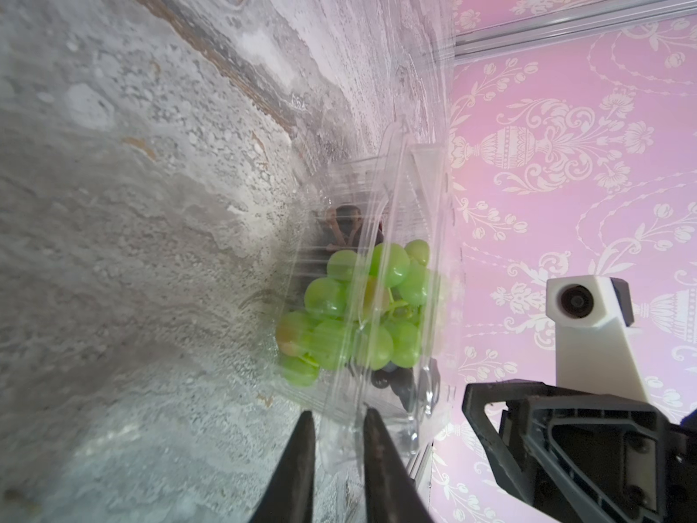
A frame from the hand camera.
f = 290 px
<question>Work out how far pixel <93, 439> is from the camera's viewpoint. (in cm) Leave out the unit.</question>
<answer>8.0</answer>
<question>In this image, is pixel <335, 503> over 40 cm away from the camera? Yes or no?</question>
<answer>no</answer>
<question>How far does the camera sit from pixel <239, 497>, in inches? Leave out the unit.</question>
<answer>5.3</answer>
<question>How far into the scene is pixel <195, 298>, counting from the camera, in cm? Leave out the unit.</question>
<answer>10.6</answer>
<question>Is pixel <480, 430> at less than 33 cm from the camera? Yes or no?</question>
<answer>yes</answer>
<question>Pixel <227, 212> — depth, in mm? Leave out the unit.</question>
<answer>116</answer>
